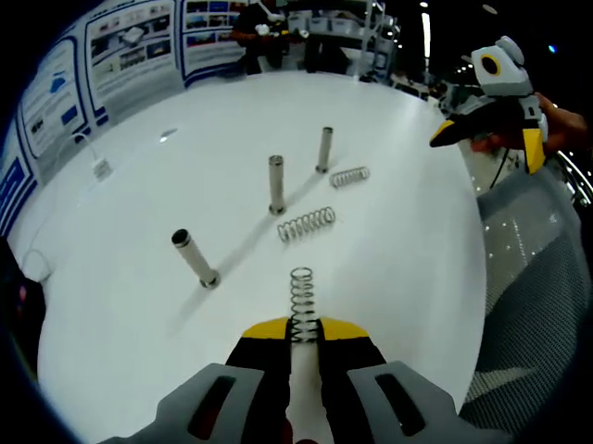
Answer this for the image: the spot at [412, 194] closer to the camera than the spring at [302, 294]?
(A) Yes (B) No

B

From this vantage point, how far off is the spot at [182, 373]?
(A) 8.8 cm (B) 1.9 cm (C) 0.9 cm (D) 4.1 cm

A

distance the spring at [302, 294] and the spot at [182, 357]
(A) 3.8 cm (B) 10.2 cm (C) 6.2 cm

B

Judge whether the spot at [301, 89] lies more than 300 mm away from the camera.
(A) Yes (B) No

A

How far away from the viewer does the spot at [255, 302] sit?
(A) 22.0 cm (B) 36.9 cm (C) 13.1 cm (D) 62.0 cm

C

